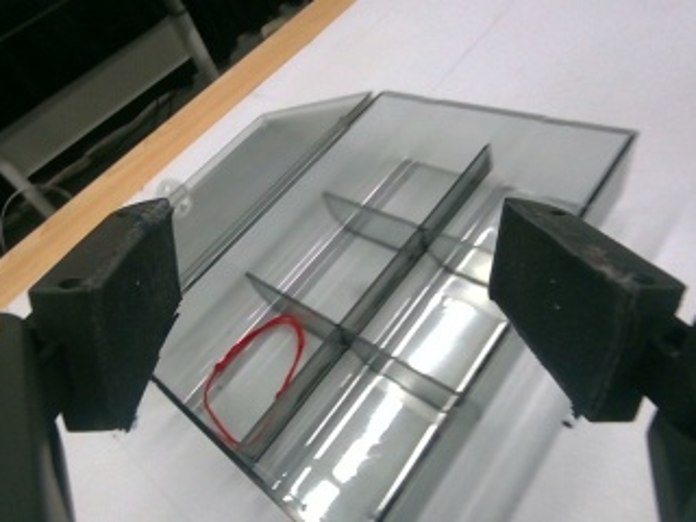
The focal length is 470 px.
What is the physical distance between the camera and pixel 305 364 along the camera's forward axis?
191 mm

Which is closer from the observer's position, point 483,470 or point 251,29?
point 483,470

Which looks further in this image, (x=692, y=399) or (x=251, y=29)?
(x=251, y=29)

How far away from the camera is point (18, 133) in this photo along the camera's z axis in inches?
52.71

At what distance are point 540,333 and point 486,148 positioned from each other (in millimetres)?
154

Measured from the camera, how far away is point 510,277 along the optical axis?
109mm

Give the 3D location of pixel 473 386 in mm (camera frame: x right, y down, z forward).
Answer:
(37, 37, 144)

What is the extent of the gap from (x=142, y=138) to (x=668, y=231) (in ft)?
6.408

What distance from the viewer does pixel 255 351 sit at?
0.220 meters

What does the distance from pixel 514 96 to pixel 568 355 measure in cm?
24.4

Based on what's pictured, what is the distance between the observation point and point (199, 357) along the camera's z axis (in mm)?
226

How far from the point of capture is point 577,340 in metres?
0.087

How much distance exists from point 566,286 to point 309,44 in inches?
15.40

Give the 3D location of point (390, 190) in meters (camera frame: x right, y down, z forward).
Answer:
(0.023, -0.040, 0.269)

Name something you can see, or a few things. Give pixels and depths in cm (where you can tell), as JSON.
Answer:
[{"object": "divider", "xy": [373, 294], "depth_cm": 20.7}, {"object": "red rubber band", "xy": [253, 368]}]

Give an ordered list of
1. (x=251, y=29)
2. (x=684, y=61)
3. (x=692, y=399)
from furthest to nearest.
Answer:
1. (x=251, y=29)
2. (x=684, y=61)
3. (x=692, y=399)

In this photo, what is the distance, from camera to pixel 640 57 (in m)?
0.288

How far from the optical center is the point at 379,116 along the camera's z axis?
25.9 centimetres
